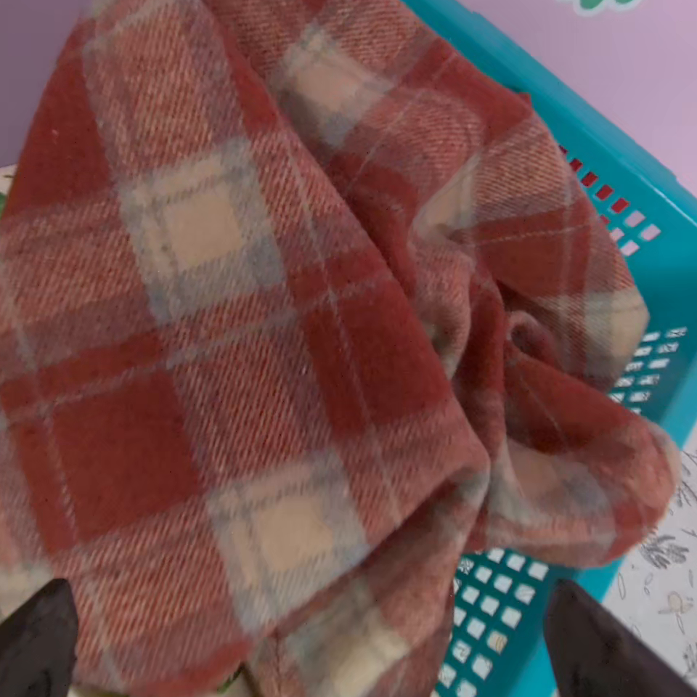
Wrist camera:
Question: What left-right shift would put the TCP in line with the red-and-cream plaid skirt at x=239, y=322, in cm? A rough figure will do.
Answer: 2 to the left

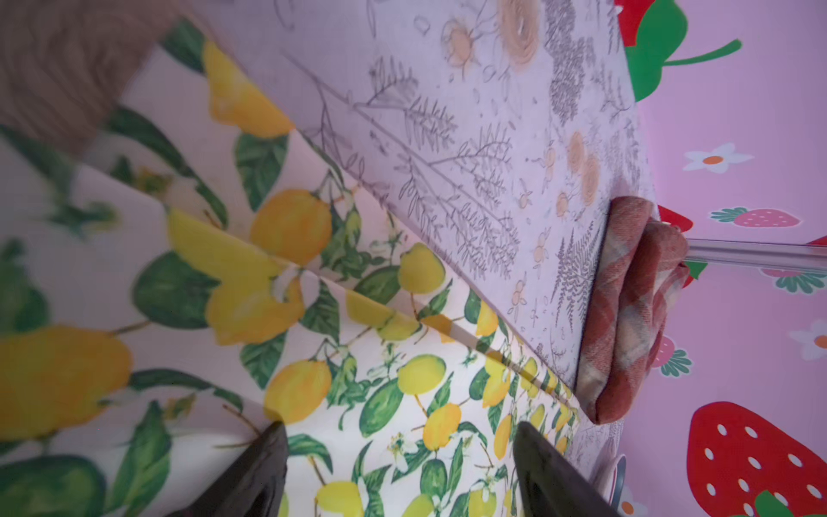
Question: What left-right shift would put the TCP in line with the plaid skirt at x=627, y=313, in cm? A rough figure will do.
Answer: 23 to the right

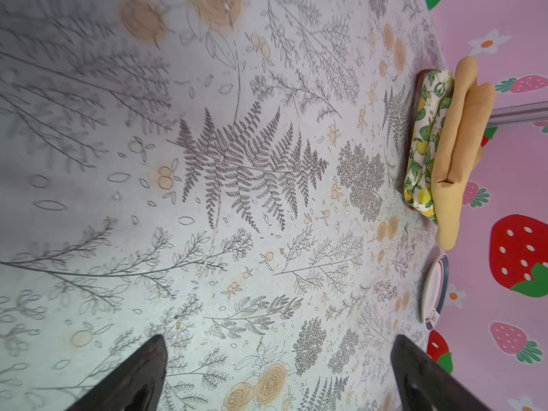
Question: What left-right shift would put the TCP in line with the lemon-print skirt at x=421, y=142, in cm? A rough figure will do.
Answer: 22 to the right

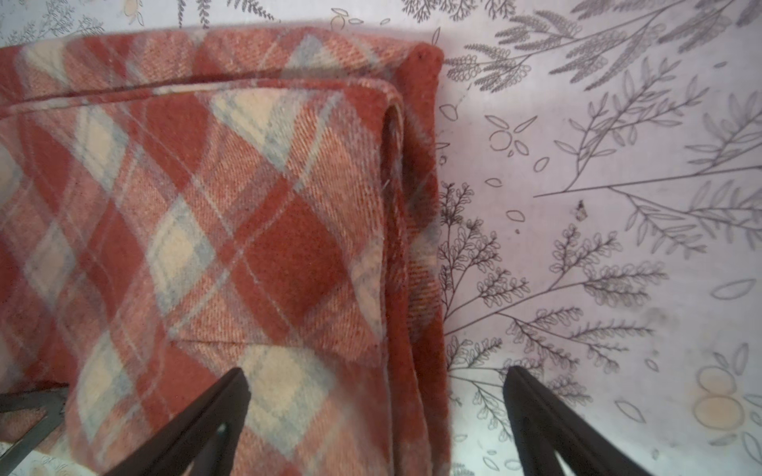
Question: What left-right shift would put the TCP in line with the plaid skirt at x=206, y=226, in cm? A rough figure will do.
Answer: 8 to the left

